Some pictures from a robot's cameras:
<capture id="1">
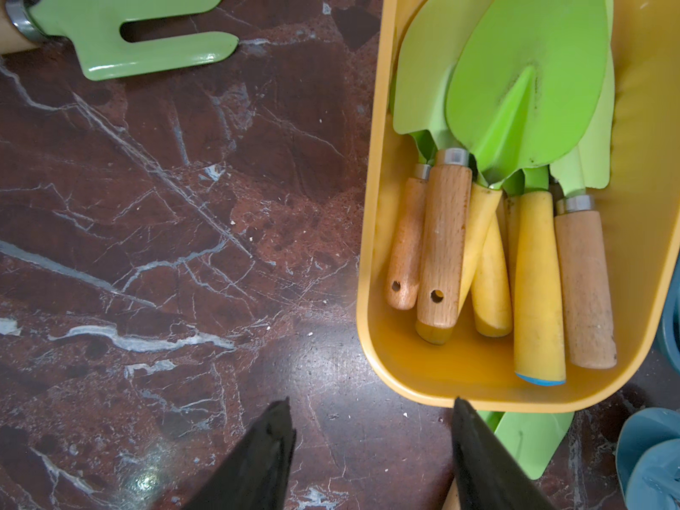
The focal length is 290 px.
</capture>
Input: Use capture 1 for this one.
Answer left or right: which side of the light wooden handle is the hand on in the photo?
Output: left
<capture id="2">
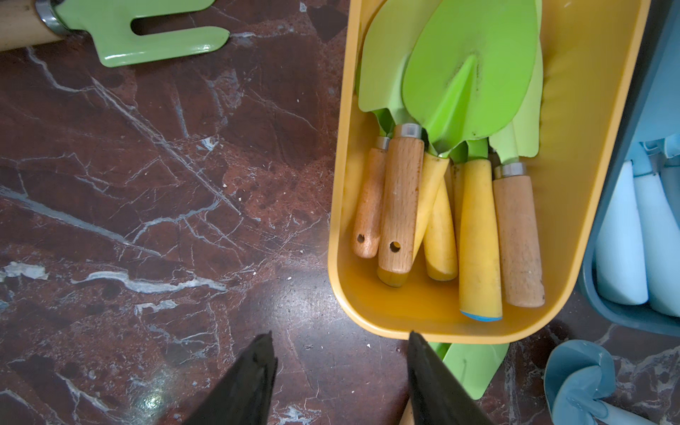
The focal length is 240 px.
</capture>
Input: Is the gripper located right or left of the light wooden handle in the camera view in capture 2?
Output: left
